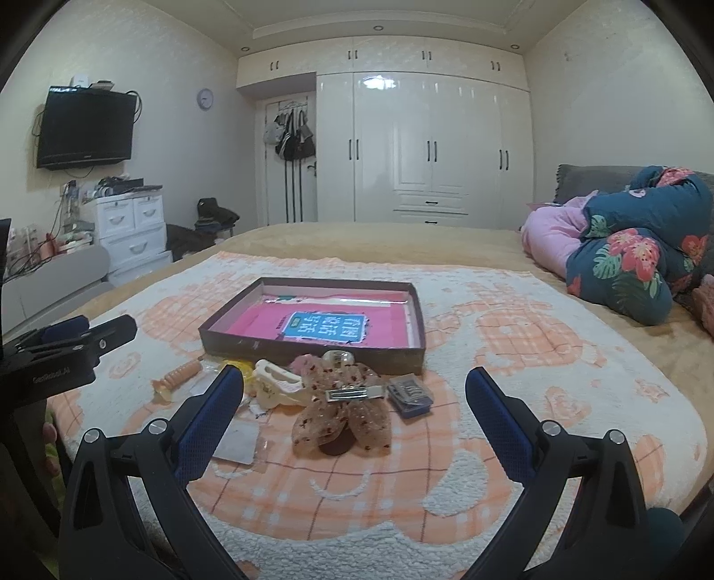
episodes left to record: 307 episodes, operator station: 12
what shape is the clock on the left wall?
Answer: round
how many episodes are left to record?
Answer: 307 episodes
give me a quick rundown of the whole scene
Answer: A bedroom seen from over a bed with a patterned blanket, with a shallow open box and a group of small items including a bow clip in front of it. Two dark gripper fingers reach in from the bottom. Behind are built-in cupboards, a wall-mounted TV on the left and a heap of floral bedding on the right.
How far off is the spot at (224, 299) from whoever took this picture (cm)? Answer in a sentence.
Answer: The distance from the camera to the spot at (224, 299) is 51.5 centimeters.
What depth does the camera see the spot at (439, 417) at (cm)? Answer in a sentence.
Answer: The camera sees the spot at (439, 417) at a depth of 23.7 centimeters.
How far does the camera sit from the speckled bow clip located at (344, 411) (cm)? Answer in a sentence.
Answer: Judging by eye, the speckled bow clip located at (344, 411) is 20.8 centimeters from the camera.
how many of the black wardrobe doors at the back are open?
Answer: The wardrobe doors are white, not black, and none of them look open.
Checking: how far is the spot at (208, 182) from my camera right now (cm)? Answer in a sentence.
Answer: From the lens, the spot at (208, 182) is about 231.9 centimeters away.
